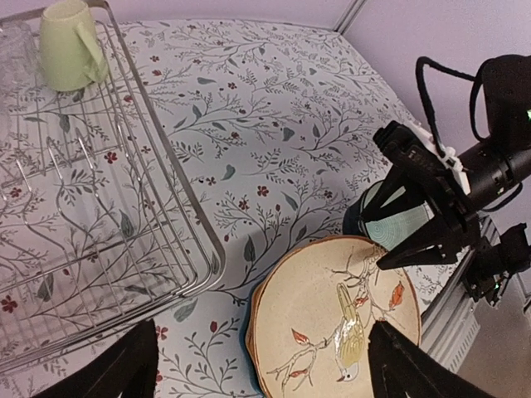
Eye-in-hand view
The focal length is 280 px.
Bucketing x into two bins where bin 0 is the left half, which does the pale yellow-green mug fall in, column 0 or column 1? column 0
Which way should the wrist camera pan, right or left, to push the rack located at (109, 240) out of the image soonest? right
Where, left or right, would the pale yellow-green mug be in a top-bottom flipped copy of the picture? left
